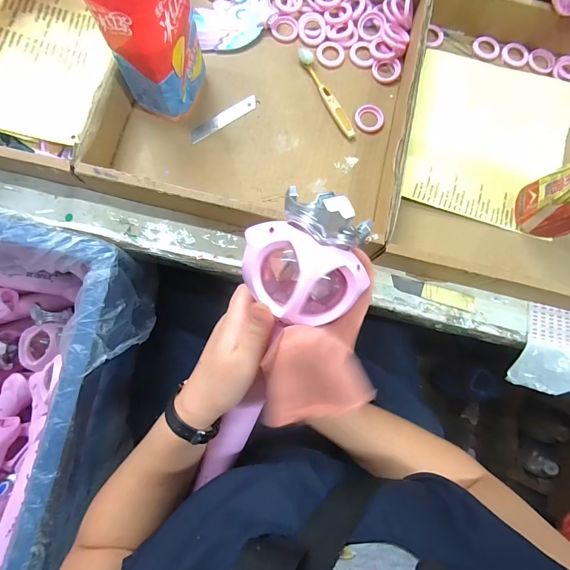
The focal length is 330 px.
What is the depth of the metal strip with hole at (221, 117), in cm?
42.6
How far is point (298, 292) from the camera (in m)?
0.260
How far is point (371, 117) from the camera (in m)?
0.429
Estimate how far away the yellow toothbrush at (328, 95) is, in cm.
43.2
